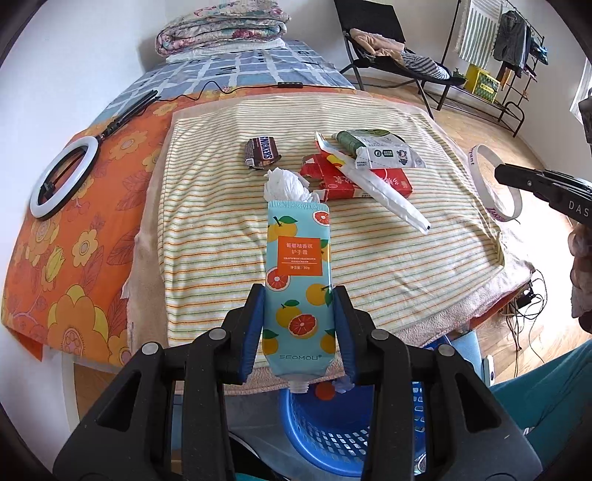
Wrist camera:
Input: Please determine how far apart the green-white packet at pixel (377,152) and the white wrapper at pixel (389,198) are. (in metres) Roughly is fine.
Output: I get 0.06 metres.
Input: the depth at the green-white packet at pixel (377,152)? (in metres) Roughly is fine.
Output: Somewhere near 0.25 metres.
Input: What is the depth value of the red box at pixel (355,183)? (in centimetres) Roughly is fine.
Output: Somewhere near 28 centimetres.
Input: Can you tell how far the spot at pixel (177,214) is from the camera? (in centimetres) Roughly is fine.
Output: Roughly 25 centimetres.
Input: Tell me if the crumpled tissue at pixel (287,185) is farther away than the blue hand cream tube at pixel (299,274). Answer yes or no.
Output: yes
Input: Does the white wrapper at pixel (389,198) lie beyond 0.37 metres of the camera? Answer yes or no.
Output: no
